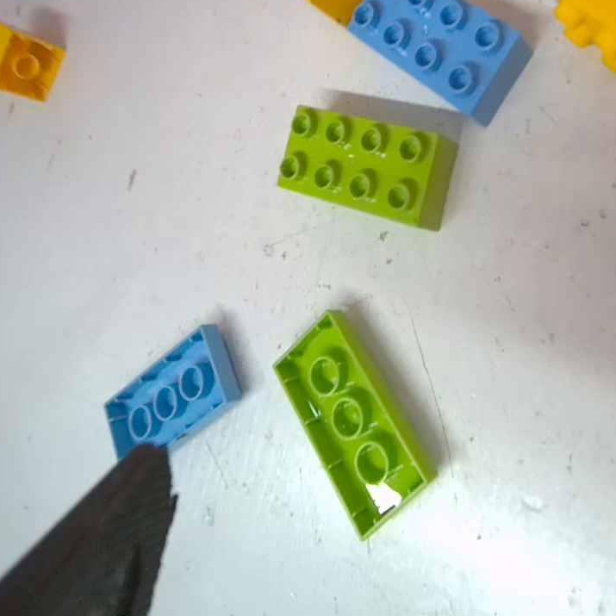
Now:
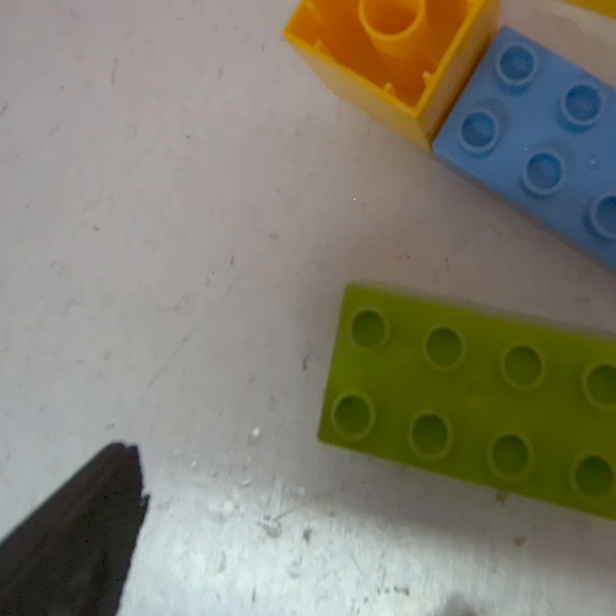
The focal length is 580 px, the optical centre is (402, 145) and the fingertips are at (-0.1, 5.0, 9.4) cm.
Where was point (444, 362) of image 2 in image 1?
[335, 139]
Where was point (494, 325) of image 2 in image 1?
[363, 120]
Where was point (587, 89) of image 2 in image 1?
out of view
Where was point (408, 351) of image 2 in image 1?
[319, 134]
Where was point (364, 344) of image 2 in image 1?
[298, 132]
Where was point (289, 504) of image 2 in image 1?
[277, 239]
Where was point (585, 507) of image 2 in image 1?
[397, 217]
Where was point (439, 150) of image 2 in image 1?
[349, 29]
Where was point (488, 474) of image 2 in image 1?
[350, 198]
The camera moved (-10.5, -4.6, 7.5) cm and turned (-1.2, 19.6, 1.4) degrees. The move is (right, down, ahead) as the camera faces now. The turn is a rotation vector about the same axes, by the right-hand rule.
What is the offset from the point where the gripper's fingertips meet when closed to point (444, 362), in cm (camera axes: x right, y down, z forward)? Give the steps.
In image 1: (335, 139)
Lens distortion: small
Without the rotation = (335, 139) rotated by (1.2, -19.6, -1.4) degrees = (116, 130)
Shift in x = 116 - 444 = -328 px
Pixels from centre = 116 - 402 = -286 px
Depth = (focal length * move right - pixels from centre * move ahead) / shift = (580 * (-10.5) - (-286) * 7.5) / (-328) = (-6090 - (-2145)) / (-328) = -3945 / (-328) = 12.0 cm
Right of the camera ~ 0.9 cm
Down from the camera ~ 4.2 cm
From the fingertips = (right, down, depth) - fingertips = (0.9, 4.2, 12.0) - (-0.1, 5.0, 9.4) = (1.0, -0.8, 2.6) cm
Between the fingers? no
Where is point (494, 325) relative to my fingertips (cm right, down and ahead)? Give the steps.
In image 1: (363, 120)
Lens distortion: small
Without the rotation = (363, 120) rotated by (1.2, -19.6, -1.4) degrees = (149, 109)
Shift in x = 149 - 494 = -345 px
Pixels from centre = 149 - 402 = -253 px
Depth = (focal length * move right - pixels from centre * move ahead) / shift = (580 * (-10.5) - (-253) * 7.5) / (-345) = (-6090 - (-1897.5)) / (-345) = -4192.5 / (-345) = 12.2 cm
Right of the camera ~ 1.9 cm
Down from the camera ~ 3.5 cm
From the fingertips = (right, down, depth) - fingertips = (1.9, 3.5, 12.2) - (-0.1, 5.0, 9.4) = (2.0, -1.5, 2.8) cm
Between the fingers? no
